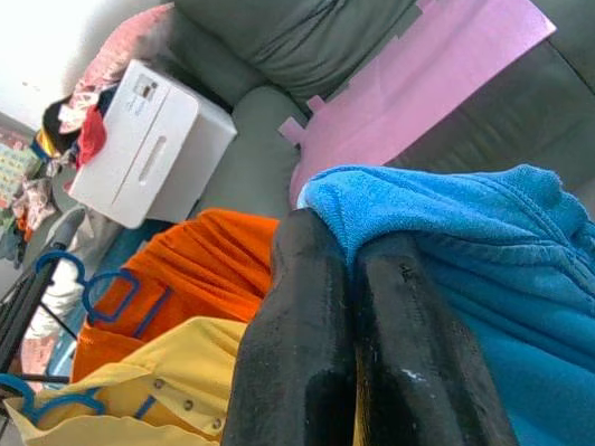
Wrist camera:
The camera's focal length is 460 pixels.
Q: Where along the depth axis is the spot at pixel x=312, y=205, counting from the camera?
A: 9.3 cm.
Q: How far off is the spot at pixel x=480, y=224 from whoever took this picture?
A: 9.9 cm.
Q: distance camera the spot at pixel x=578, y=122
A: 69.1 cm.
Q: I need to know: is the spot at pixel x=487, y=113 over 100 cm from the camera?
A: No.
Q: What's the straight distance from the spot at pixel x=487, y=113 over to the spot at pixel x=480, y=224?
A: 64.4 cm.
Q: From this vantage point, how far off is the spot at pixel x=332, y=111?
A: 101.6 cm.
